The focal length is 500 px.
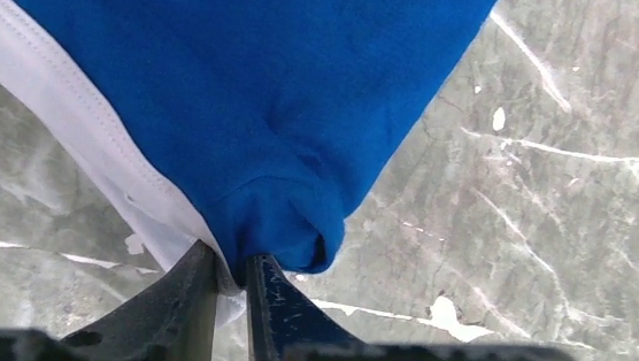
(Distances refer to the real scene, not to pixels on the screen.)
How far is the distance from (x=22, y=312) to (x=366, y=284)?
0.12 metres

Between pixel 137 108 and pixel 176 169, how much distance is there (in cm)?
2.1

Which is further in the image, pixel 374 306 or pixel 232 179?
pixel 374 306

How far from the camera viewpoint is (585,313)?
23.6cm

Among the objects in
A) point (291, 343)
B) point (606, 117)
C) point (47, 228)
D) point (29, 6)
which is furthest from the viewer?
point (606, 117)

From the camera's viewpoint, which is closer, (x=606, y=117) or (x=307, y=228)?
(x=307, y=228)

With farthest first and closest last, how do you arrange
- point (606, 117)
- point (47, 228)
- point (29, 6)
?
point (606, 117)
point (47, 228)
point (29, 6)

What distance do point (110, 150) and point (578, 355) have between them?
8.77 inches

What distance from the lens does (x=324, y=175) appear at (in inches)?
6.08

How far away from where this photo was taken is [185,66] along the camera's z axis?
0.14m

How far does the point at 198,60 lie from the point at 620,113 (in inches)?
6.92

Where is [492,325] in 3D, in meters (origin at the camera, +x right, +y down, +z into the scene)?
(0.072, 0.062, 0.219)

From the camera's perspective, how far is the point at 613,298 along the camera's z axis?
0.788ft

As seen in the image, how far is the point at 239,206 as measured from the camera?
5.59 inches

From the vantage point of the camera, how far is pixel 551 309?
0.23 metres

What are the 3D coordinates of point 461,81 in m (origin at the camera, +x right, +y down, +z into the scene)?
(0.051, -0.036, 0.191)

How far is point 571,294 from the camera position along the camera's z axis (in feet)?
0.76

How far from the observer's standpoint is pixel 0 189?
0.14 metres

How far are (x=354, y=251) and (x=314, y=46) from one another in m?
0.08

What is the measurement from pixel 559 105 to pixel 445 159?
0.05 meters

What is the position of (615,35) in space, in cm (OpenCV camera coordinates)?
(11.5, -5.7, 21.2)

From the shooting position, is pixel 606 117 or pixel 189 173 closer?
pixel 189 173

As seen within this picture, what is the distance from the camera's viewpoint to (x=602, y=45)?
0.21 metres
